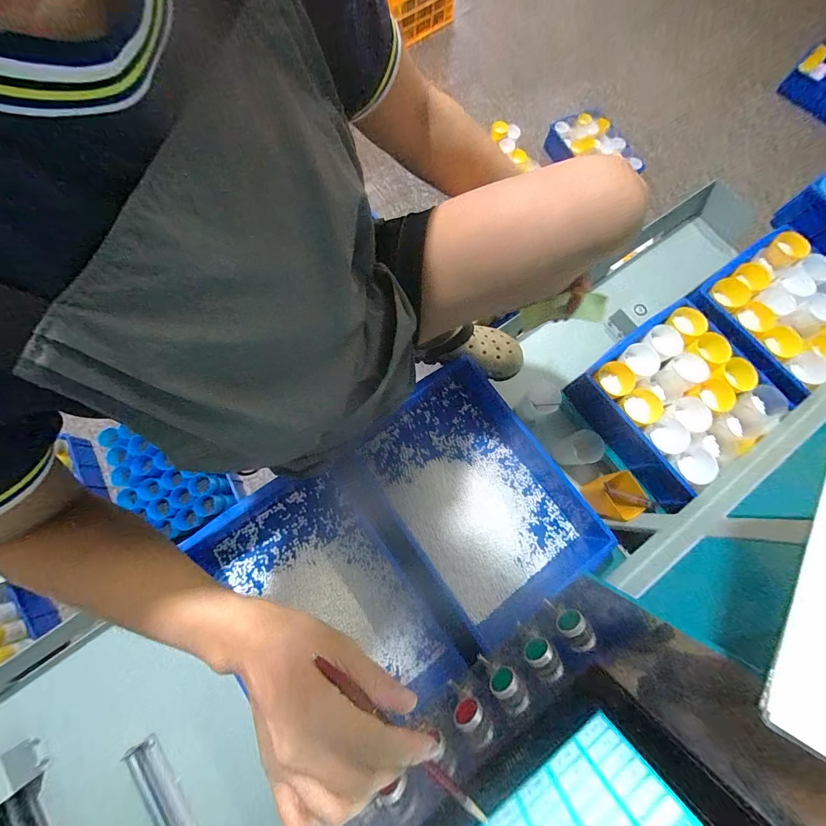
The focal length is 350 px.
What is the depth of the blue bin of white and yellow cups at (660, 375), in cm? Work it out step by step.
Edges: (623, 338), (731, 461)
True size ~ 30.6 cm
Size in the image = sqrt((731 - 623)**2 + (461 - 338)**2) = 164 px
Depth = focal length * true size / size in the image = 350 * 30.6 / 164 = 65.3 cm
